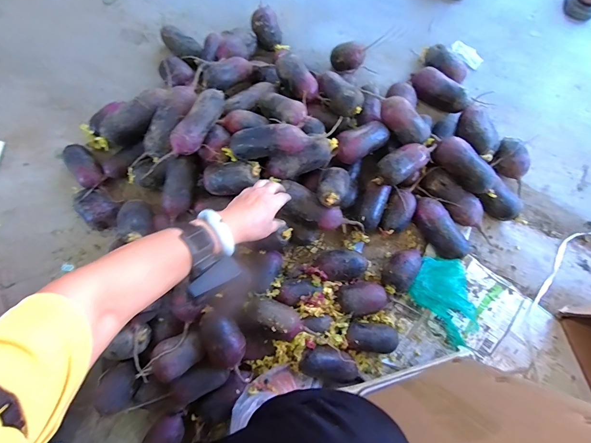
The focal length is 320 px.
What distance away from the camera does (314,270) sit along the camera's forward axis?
0.636 m

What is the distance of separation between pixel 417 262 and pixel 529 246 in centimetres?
28.3

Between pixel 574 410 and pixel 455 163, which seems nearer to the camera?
pixel 574 410

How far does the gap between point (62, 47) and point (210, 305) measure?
31.23 inches

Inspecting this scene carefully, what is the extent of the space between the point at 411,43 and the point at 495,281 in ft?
2.018

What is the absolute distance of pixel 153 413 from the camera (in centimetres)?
62.0

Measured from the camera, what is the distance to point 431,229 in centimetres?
67.7

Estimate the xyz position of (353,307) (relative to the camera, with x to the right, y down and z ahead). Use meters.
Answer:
(0.109, 0.161, 0.611)

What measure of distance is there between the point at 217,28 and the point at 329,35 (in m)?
0.299

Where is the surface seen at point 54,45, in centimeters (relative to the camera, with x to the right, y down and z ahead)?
(-62.9, -45.9, 78.9)

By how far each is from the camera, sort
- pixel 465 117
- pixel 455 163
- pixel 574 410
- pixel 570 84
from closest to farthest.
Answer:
pixel 574 410, pixel 455 163, pixel 465 117, pixel 570 84

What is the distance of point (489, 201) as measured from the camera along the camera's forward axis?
697 mm

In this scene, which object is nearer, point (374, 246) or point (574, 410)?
point (574, 410)

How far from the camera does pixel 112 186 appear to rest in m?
0.704

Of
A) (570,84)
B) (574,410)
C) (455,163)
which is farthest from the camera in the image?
(570,84)

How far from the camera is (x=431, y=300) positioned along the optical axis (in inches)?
26.01

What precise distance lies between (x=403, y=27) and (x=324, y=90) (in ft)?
1.175

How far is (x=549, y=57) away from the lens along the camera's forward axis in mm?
819

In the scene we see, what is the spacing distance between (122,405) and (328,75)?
73.8 cm

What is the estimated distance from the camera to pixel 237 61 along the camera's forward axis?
27.07 inches

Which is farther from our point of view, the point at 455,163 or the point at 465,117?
the point at 465,117

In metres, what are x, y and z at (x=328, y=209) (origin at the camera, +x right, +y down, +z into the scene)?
(0.064, -0.024, 0.613)

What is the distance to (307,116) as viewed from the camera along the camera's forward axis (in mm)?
616
